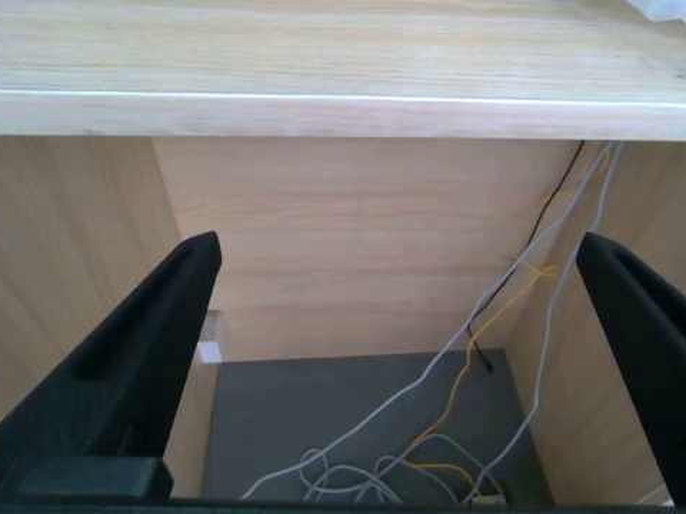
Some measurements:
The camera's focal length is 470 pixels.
In camera coordinates, the spot at pixel <239, 314> has a depth of 102.9 centimetres.
The spot at pixel <219, 354> is at a depth of 97.5 centimetres.
The spot at pixel <303, 449> has a depth from the camera of 102.6 centimetres.
From where the picture was taken, the spot at pixel <242, 29> is about 21.5 centimetres away.
